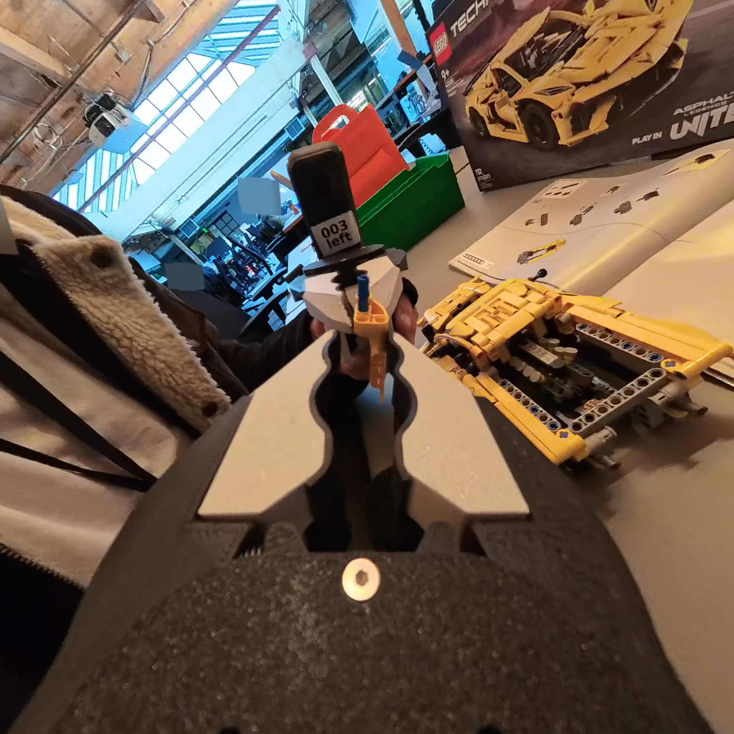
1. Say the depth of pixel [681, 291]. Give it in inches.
8.7
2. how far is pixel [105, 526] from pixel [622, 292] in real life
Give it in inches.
16.5
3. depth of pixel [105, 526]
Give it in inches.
8.3
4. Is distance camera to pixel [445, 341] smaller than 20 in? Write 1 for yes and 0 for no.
1
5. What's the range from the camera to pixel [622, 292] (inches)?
9.7
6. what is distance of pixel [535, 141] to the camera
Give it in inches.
18.1
